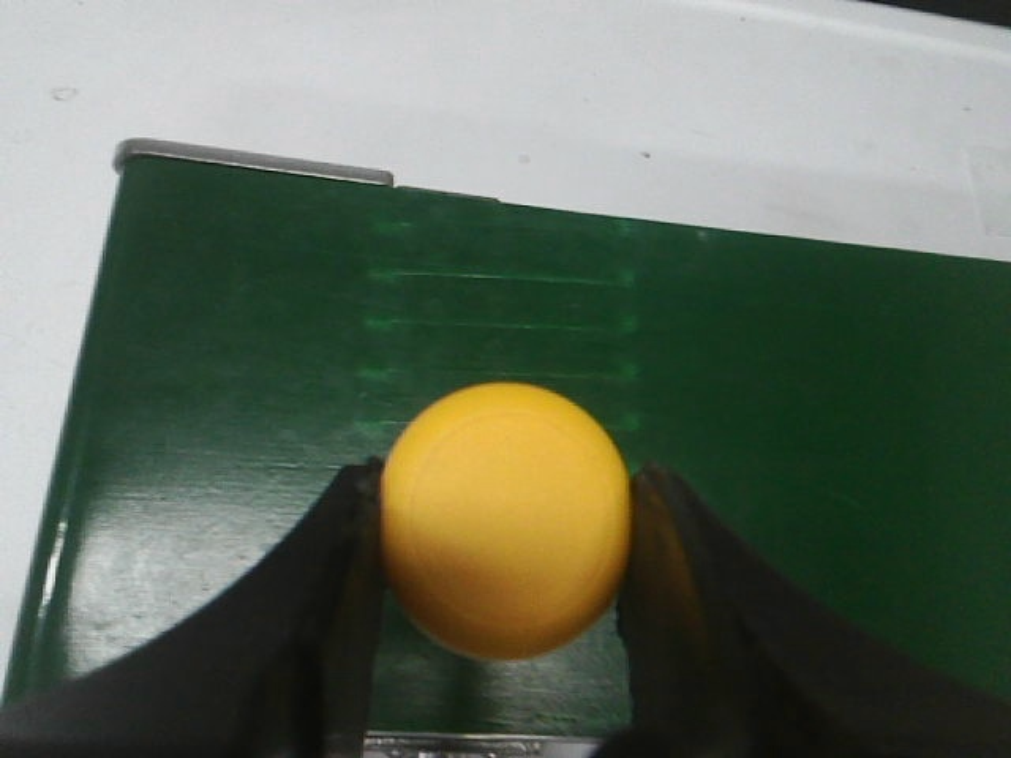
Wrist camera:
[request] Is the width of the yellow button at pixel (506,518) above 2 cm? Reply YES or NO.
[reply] YES
